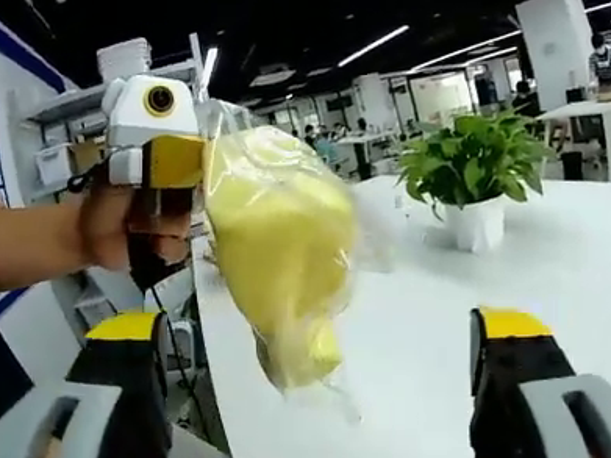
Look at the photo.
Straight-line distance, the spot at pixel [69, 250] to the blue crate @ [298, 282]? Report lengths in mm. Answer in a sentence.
There isn't a blue crate in this view.
Check whether the distance from the camera to the spot at pixel [505, 30] is below 3000 millimeters. Reply YES or NO.
NO
Estimate the real-world distance between the spot at pixel [575, 153] and the spot at pixel [103, 407]. Report lengths in mm. Tell me briefly.
4001 millimeters
Point to a potted plant.
[472, 175]
